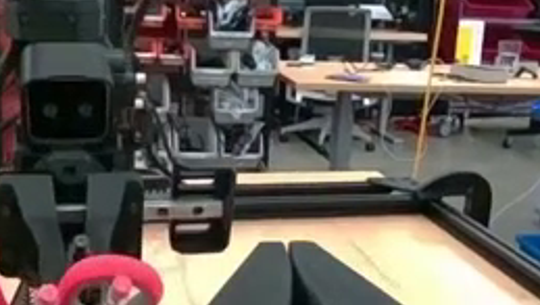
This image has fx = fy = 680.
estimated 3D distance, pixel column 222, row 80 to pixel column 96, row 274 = 1.99 m
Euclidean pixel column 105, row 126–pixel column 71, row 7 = 0.07 m
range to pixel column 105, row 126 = 0.37 m
